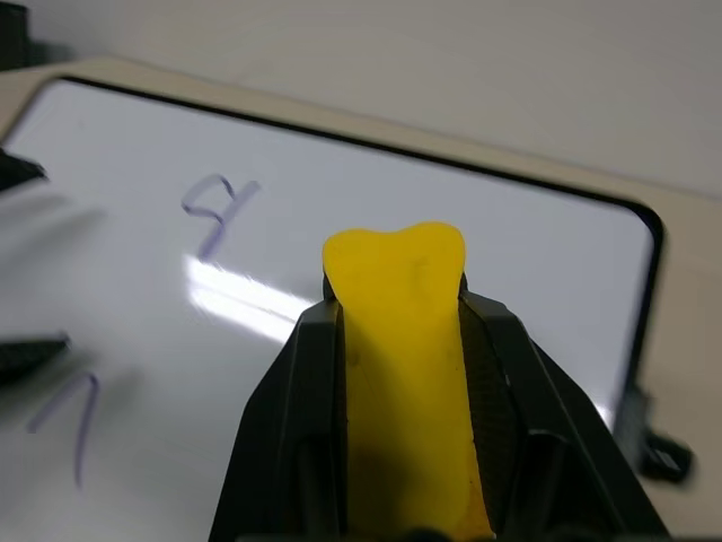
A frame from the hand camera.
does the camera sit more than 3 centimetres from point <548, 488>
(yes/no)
yes
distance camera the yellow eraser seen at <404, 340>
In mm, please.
94 millimetres.
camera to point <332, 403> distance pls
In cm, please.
Maybe 6.5 centimetres.
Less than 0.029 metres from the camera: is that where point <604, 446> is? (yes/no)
no
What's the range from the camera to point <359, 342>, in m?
It's about 0.094 metres away.
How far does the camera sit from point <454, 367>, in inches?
Around 3.6 inches.
